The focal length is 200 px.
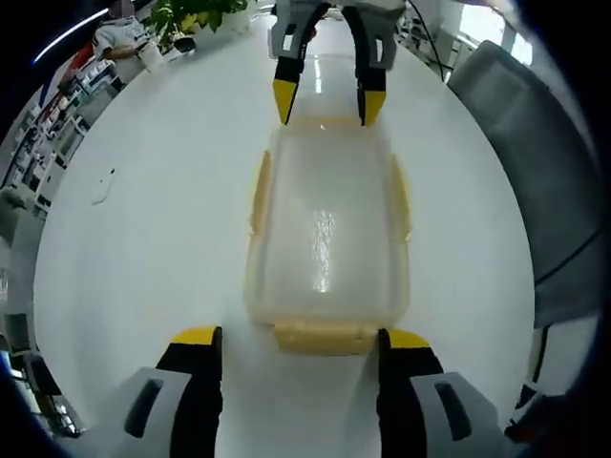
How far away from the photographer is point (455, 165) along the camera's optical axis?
0.523 feet

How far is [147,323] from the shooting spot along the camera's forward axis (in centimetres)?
13.0

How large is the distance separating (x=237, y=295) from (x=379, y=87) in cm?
20.6

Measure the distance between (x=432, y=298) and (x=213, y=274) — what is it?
0.167m

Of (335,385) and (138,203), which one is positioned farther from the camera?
(138,203)

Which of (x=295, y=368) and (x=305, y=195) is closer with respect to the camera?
(x=295, y=368)

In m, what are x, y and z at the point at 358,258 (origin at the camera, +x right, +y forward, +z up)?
(0.039, 0.137, -0.015)

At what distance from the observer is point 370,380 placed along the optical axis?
0.351 feet

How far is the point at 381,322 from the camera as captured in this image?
0.394ft

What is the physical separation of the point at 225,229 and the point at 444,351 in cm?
19.9

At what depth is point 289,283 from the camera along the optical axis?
135 mm

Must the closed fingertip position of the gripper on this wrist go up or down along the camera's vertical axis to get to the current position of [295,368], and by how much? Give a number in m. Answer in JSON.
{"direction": "down", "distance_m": 0.039}

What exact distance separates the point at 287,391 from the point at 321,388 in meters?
0.023

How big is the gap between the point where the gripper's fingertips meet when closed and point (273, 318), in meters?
0.018

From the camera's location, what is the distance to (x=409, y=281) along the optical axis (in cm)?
12.9

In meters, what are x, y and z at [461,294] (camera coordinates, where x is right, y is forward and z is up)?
(0.127, 0.119, -0.046)

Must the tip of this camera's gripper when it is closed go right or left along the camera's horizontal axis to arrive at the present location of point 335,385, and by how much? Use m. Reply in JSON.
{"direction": "right", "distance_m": 0.025}

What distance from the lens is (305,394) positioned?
0.108 m

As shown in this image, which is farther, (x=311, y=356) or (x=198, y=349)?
(x=311, y=356)

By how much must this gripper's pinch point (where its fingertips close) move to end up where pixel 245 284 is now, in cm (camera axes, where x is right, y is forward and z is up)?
(-3.7, 1.3, 1.6)

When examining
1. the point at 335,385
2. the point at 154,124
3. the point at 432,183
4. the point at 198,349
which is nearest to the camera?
the point at 198,349

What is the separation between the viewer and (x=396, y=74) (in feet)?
0.753

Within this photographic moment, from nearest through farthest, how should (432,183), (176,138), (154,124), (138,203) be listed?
(432,183) < (138,203) < (176,138) < (154,124)

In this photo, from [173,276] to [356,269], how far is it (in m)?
0.147

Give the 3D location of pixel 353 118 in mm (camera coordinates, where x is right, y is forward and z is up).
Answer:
(56, 187, 127)

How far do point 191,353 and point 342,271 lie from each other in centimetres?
10.6

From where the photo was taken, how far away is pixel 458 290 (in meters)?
0.121
